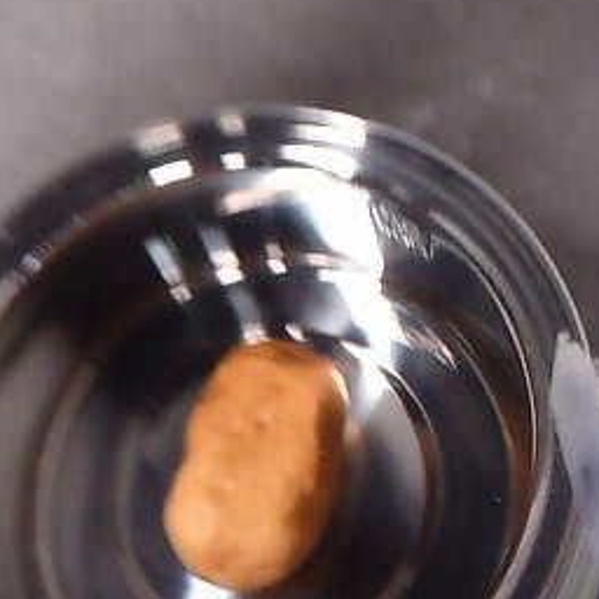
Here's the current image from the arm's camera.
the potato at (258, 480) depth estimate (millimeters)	361
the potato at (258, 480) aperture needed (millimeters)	55
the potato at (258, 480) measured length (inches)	3
